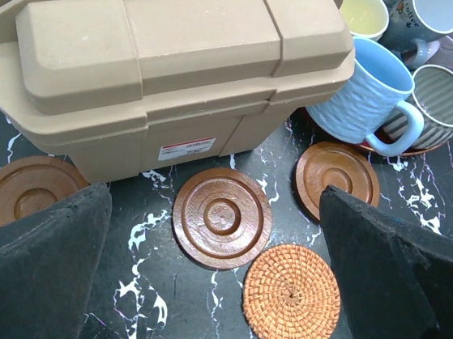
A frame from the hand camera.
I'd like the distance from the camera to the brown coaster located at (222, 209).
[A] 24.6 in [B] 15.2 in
[B]
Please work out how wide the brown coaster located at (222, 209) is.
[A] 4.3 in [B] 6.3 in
[A]
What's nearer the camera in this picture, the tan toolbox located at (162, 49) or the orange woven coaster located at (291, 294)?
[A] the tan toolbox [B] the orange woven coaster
[A]
